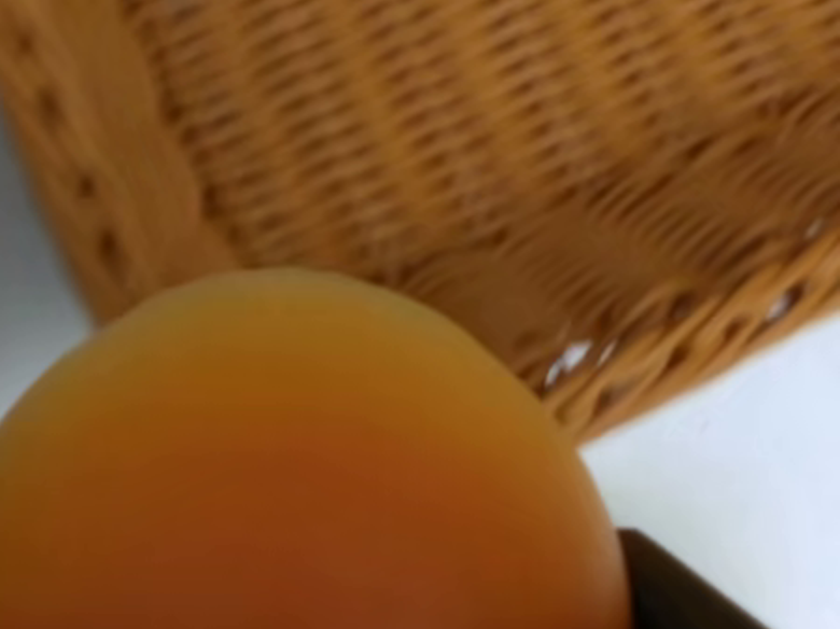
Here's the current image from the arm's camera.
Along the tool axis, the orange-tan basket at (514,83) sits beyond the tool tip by 14.2 cm.
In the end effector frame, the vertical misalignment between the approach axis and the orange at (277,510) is 2.8 cm up.
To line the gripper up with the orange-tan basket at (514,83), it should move 5.4 cm to the right and 2.1 cm up.
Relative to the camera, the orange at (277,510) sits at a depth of 8.5 cm.
